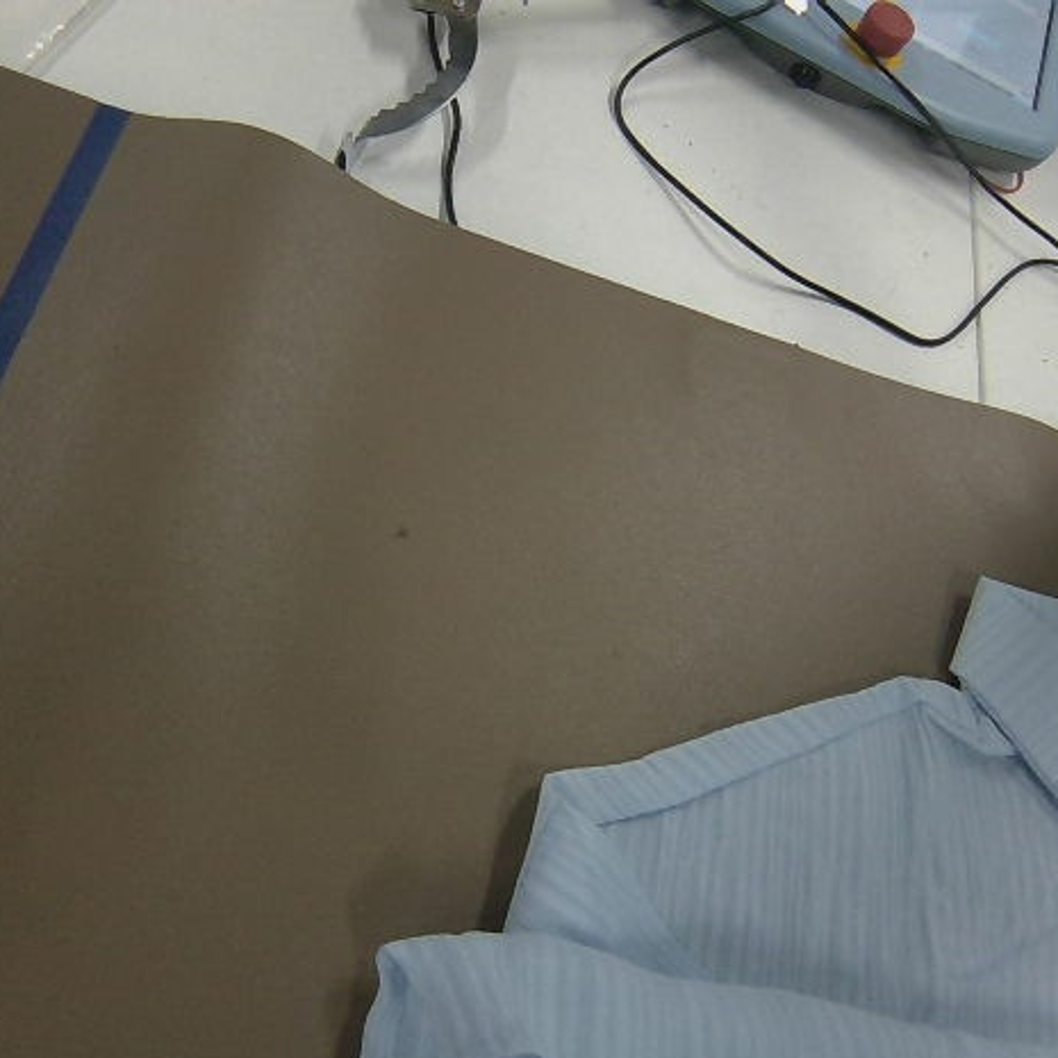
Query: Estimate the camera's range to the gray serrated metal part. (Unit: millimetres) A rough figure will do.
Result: 489 mm
